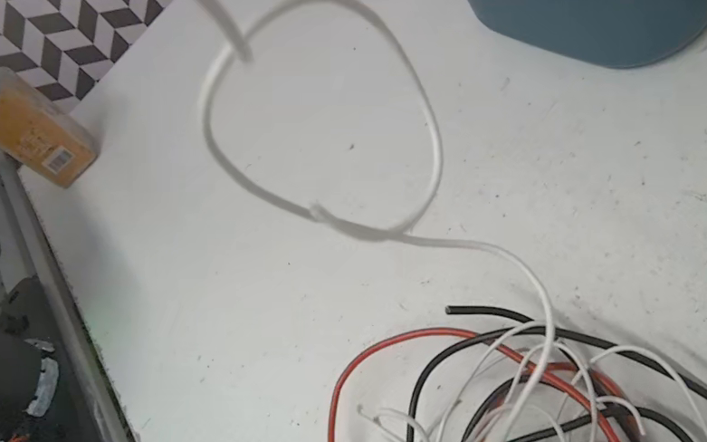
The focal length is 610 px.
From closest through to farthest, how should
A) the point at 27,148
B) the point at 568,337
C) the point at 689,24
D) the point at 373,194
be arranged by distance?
the point at 568,337, the point at 689,24, the point at 373,194, the point at 27,148

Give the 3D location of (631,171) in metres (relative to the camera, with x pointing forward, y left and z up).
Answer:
(0.283, -0.134, 0.022)

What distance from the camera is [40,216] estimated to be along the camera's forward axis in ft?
1.732

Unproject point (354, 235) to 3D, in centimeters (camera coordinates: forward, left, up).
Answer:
(35.2, -0.3, -0.9)

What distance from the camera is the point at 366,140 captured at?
383 millimetres

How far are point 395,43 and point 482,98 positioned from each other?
0.089 m

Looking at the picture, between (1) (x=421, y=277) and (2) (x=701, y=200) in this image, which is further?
(1) (x=421, y=277)

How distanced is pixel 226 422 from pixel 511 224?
18.4 cm

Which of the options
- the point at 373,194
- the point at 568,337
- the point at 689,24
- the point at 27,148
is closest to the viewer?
the point at 568,337

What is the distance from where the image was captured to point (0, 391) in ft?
1.128

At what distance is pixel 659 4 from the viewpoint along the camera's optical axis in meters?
0.281

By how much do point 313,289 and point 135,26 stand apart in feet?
1.407

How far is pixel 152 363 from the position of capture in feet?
1.249

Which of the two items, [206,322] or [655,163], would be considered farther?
[206,322]

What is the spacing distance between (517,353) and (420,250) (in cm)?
8.2

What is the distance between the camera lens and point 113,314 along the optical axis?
16.60 inches

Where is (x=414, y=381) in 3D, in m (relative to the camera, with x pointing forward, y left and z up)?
(0.287, -0.031, -0.072)

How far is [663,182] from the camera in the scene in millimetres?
273

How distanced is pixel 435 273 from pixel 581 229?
0.074m

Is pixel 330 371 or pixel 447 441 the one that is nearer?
pixel 447 441

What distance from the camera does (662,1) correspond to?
11.04 inches

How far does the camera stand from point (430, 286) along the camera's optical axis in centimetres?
30.9

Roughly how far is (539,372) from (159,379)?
23.3cm
